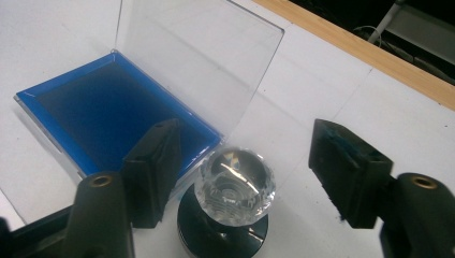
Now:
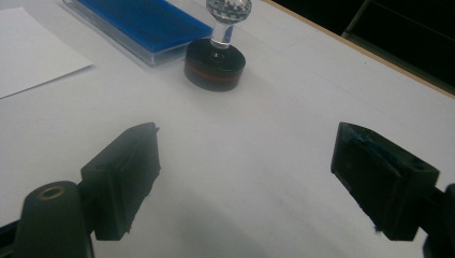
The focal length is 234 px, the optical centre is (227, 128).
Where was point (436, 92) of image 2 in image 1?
out of view
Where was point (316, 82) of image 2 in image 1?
hidden
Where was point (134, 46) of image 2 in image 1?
hidden
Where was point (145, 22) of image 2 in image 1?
[124, 141]
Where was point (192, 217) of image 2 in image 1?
out of view
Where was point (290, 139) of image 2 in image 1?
out of view
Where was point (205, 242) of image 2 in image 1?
out of view
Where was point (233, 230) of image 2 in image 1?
out of view
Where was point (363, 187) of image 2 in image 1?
on the gripper
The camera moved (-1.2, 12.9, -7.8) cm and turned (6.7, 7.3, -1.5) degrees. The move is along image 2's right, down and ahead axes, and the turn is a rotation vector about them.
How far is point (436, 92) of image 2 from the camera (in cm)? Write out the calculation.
Match in image 1: out of view, so can't triangulate
Depth by eye ≈ 34.3 cm
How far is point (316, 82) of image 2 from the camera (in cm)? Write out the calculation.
Match in image 1: hidden, so can't triangulate
Depth by eye ≈ 26.4 cm
